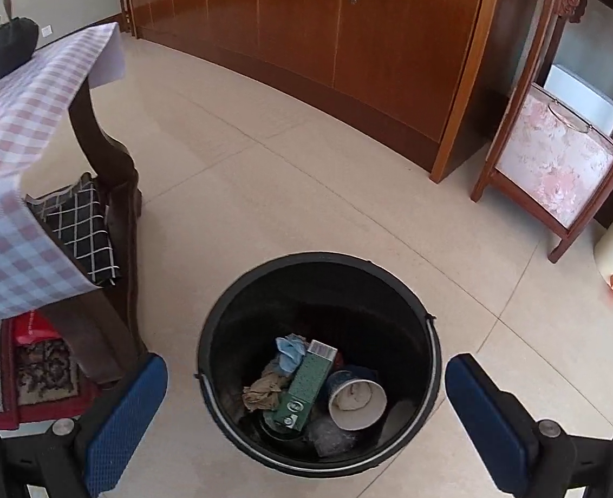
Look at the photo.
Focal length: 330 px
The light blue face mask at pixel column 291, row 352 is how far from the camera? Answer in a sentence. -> Along the camera's viewing axis, the light blue face mask at pixel column 291, row 352 is 43.3 centimetres out.
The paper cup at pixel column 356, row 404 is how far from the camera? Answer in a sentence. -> Along the camera's viewing axis, the paper cup at pixel column 356, row 404 is 38.4 centimetres out.
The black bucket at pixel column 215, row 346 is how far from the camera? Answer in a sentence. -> Along the camera's viewing axis, the black bucket at pixel column 215, row 346 is 32.1 centimetres out.
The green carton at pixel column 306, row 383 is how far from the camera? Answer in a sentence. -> Along the camera's viewing axis, the green carton at pixel column 306, row 383 is 41.7 centimetres out.
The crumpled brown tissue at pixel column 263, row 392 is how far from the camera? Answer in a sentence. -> Along the camera's viewing axis, the crumpled brown tissue at pixel column 263, row 392 is 42.7 centimetres out.
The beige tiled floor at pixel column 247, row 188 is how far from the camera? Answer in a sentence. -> Along the camera's viewing axis, the beige tiled floor at pixel column 247, row 188 is 80.4 centimetres out.
